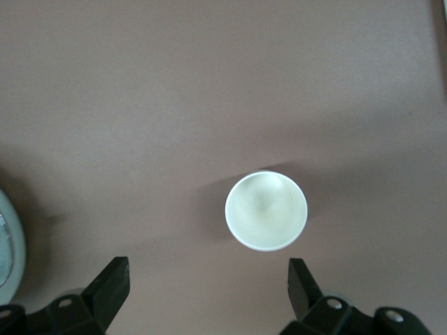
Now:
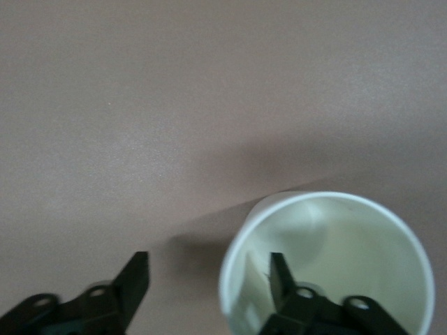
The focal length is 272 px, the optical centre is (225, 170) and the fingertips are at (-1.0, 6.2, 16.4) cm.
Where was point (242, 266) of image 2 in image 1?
[232, 209]
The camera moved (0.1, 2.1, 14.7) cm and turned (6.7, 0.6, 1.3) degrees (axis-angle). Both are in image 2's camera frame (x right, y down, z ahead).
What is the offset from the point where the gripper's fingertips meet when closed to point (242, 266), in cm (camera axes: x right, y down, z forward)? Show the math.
Match in image 1: (232, 209)
Lens distortion: small, but the point shifts too little to triangulate reliably
Estimated depth: about 16.3 cm
Right of the camera = (x - centre x) * depth / focal length = (242 - 225) * 16.3 / 272 = 1.0 cm
Down from the camera = (y - centre y) * depth / focal length = (266 - 170) * 16.3 / 272 = 5.8 cm
From the fingertips = (right, down, depth) - fingertips = (1.0, 5.8, 16.3) - (-1.0, 6.2, 16.4) = (2.0, -0.4, -0.1) cm
Would closing now pinch that exact spot? maybe
